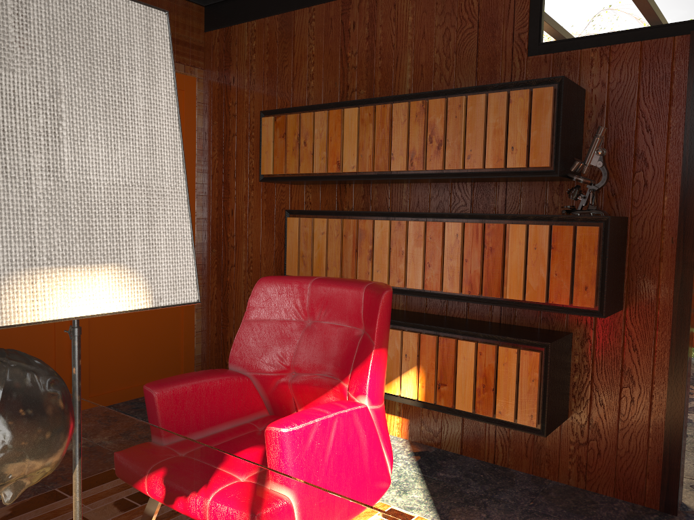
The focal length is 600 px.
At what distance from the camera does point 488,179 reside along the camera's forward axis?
8.76ft

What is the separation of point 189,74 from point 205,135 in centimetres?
40

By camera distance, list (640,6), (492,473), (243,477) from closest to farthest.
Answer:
(243,477)
(640,6)
(492,473)

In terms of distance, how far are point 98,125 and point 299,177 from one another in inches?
106

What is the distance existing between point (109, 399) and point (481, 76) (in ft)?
9.18

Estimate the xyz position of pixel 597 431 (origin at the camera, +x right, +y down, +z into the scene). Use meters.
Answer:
(1.09, 0.75, 2.61)

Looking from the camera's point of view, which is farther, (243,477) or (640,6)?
(640,6)

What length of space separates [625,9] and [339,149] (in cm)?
138

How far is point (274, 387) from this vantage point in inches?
83.1

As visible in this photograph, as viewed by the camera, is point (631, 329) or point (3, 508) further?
point (631, 329)

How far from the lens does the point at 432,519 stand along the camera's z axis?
236 cm

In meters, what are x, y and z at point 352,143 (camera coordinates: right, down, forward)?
(0.02, -0.57, 2.93)

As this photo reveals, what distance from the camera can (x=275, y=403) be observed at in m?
2.15

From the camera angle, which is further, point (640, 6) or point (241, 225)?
point (241, 225)

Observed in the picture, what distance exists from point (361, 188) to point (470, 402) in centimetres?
130

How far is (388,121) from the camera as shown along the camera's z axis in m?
2.80

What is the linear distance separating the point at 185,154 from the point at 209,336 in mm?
1241

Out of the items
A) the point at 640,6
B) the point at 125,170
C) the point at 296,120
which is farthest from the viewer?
the point at 296,120

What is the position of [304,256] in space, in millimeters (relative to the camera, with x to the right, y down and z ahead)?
(-222, -16, 3148)

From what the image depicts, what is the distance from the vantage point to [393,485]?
2642mm

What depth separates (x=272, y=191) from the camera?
370cm

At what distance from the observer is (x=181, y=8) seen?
3.84 meters

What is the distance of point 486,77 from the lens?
9.32 feet
